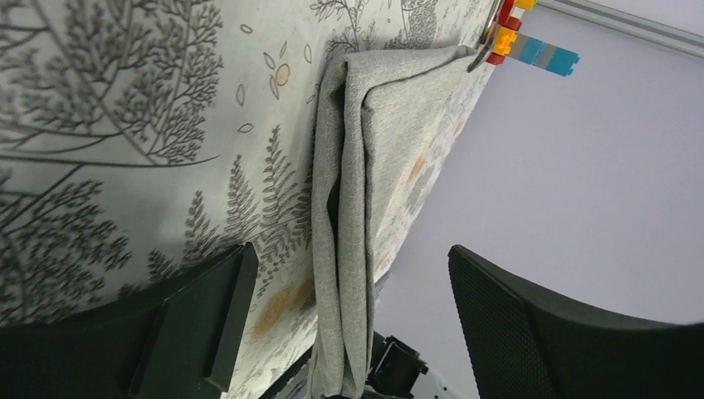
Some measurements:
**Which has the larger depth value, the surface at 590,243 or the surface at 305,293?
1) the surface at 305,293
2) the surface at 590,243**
2) the surface at 590,243

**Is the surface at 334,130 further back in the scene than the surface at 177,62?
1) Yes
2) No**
1) Yes

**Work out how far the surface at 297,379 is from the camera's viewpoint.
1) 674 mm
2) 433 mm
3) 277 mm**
2) 433 mm

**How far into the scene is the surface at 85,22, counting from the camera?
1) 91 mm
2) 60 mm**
2) 60 mm

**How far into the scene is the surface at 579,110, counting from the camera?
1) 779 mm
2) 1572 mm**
1) 779 mm

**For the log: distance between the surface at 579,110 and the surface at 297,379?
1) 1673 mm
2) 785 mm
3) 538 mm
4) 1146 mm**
2) 785 mm

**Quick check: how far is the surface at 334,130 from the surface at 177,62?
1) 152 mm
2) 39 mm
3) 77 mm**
3) 77 mm

